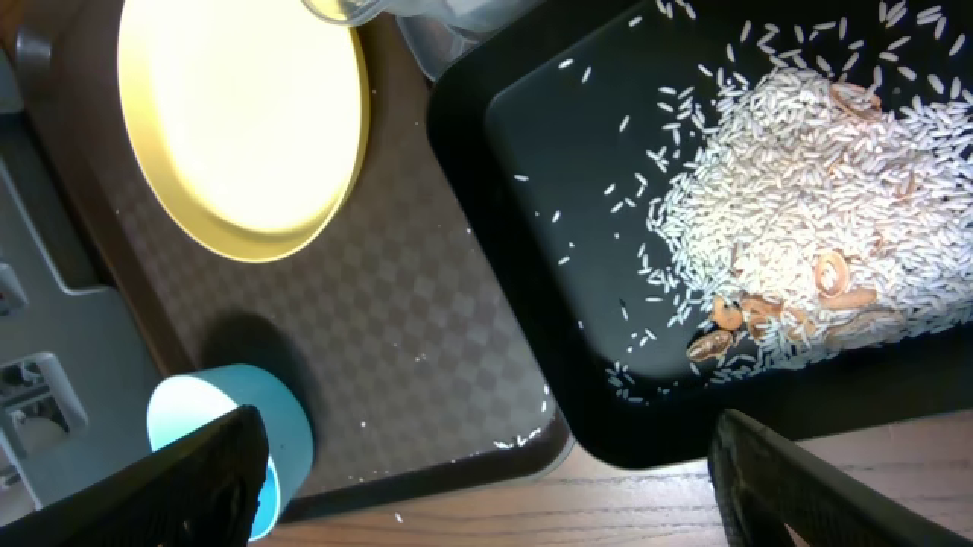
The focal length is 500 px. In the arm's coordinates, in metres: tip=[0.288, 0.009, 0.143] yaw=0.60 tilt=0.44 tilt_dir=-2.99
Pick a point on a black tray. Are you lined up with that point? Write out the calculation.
Black tray: at (522, 120)
Where the gripper would land: (610, 272)
Error right in the image ≈ -0.045 m
Error up in the image ≈ 0.070 m
Image right, in the arm's axes = (cos(yaw), sin(yaw)) = (cos(0.60), sin(0.60)) = (0.825, 0.565)
Image up, in the arm's axes = (-sin(yaw), cos(yaw)) = (-0.565, 0.825)
Move = error right × image right + error up × image up = -0.045 × (0.825, 0.565) + 0.070 × (-0.565, 0.825) = (-0.077, 0.032) m
New position = tip + move = (0.288, 0.009) + (-0.077, 0.032) = (0.211, 0.041) m
Length of the move = √((-0.077)² + 0.032²) = 0.083 m
Lined up (within 0.02 m)? 0.083 ≥ 0.02, so no
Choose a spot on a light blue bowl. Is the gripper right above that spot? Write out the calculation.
Light blue bowl: at (198, 395)
Where the gripper would land: (610, 272)
Error right in the image ≈ -0.247 m
Error up in the image ≈ -0.097 m
Image right, in the arm's axes = (cos(yaw), sin(yaw)) = (cos(0.60), sin(0.60)) = (0.825, 0.565)
Image up, in the arm's axes = (-sin(yaw), cos(yaw)) = (-0.565, 0.825)
Move = error right × image right + error up × image up = -0.247 × (0.825, 0.565) + (-0.097) × (-0.565, 0.825) = (-0.149, -0.220) m
New position = tip + move = (0.288, 0.009) + (-0.149, -0.220) = (0.139, -0.211) m
Length of the move = √((-0.149)² + (-0.220)²) = 0.266 m
Lined up (within 0.02 m)? 0.266 ≥ 0.02, so no
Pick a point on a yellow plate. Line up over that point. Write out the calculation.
Yellow plate: at (245, 85)
Where the gripper would land: (610, 272)
Error right in the image ≈ -0.218 m
Error up in the image ≈ 0.094 m
Image right, in the arm's axes = (cos(yaw), sin(yaw)) = (cos(0.60), sin(0.60)) = (0.825, 0.565)
Image up, in the arm's axes = (-sin(yaw), cos(yaw)) = (-0.565, 0.825)
Move = error right × image right + error up × image up = -0.218 × (0.825, 0.565) + 0.094 × (-0.565, 0.825) = (-0.233, -0.046) m
New position = tip + move = (0.288, 0.009) + (-0.233, -0.046) = (0.055, -0.037) m
Length of the move = √((-0.233)² + (-0.046)²) = 0.237 m
Lined up before moving (within 0.02 m)? 0.237 ≥ 0.02, so no
